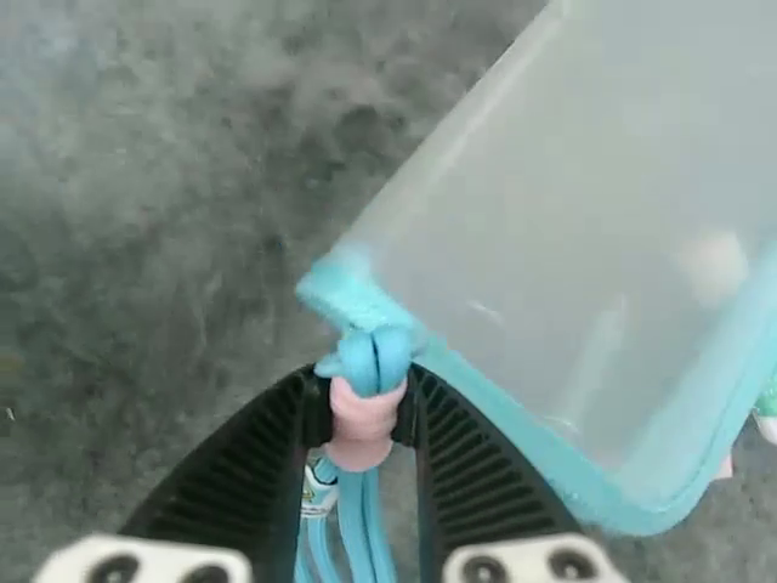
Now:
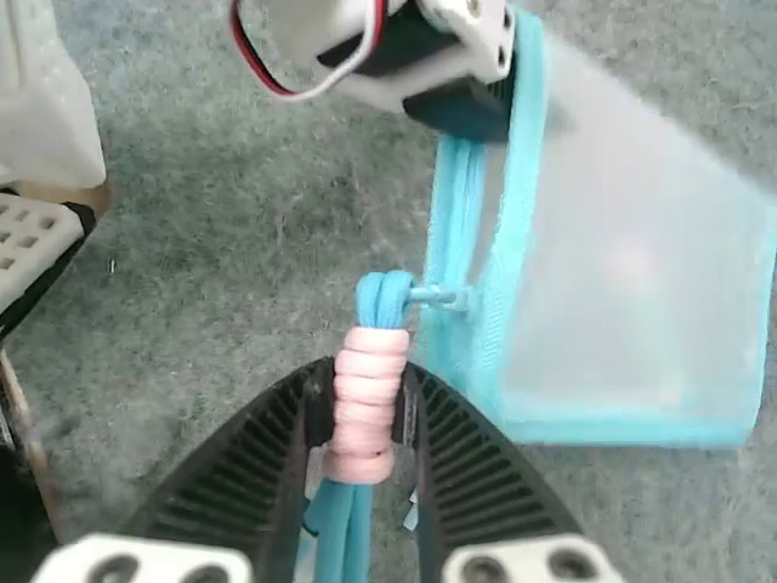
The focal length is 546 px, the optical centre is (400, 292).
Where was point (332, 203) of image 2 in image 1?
[261, 280]
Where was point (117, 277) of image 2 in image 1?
[19, 424]
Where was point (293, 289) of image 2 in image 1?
[233, 397]
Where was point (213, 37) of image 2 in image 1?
[58, 83]
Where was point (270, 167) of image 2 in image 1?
[173, 249]
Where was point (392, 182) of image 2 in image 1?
[334, 229]
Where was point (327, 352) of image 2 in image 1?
hidden
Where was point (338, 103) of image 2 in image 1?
[244, 139]
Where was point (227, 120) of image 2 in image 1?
[104, 197]
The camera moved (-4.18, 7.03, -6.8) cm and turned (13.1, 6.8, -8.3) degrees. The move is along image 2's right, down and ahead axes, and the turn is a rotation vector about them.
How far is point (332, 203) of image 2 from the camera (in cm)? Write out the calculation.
Match in image 1: (261, 280)
Lens distortion: small
Corrected for the turn = (261, 280) rotated by (-13.1, -6.8, 8.3) degrees = (180, 382)
Shift in y = 382 − 203 = 179 px
Pixels from centre = 382 − 292 = 90 px
Depth = (focal length × move down − pixels from centre × move ahead) / shift = (546 × 7.03 − 90 × (-6.8)) / 179 = (3838.38 − (-612)) / 179 = 4450.38 / 179 = 24.9 cm
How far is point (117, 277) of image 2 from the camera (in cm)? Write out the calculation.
Match in image 1: (19, 424)
Lens distortion: small
Corrected for the turn = (19, 424) rotated by (-13.1, -6.8, 8.3) degrees = (-152, 513)
Shift in x = -152 − 117 = -269 px
Pixels from centre = -152 − 400 = -552 px
Depth = (focal length × move right − pixels from centre × move ahead) / shift = (546 × (-4.18) − (-552) × (-6.8)) / (-269) = (-2282.28 − 3753.6) / (-269) = -6035.88 / (-269) = 22.4 cm
